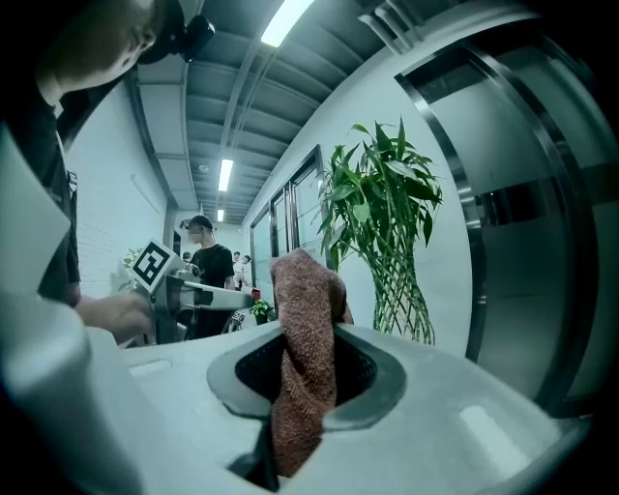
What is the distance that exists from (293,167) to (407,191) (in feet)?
6.785

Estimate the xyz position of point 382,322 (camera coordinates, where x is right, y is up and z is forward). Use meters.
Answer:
(0.322, -0.330, 0.587)

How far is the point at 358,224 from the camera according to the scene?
24.76 inches

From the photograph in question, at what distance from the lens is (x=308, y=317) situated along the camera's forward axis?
0.079 meters

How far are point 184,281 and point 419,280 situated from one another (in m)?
1.076

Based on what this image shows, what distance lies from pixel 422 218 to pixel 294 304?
0.813 m

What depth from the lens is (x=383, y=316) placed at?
1.908 feet

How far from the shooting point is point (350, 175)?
1.824 ft

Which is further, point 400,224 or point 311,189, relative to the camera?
point 311,189

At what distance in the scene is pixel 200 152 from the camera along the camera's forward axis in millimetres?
2012

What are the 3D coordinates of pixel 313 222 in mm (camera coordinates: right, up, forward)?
(31, 344, 1844)

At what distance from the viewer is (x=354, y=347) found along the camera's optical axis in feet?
0.221

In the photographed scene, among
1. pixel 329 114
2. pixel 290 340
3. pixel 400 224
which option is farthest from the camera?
pixel 329 114

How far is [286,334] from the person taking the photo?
76 mm

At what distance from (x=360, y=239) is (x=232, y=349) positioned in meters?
0.617

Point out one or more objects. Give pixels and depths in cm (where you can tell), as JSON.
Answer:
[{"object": "plant", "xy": [387, 232]}, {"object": "reddish-brown cloth", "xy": [303, 357], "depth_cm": 7.2}]

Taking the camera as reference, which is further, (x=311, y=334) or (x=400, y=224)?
(x=400, y=224)

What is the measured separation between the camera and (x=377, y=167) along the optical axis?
535mm
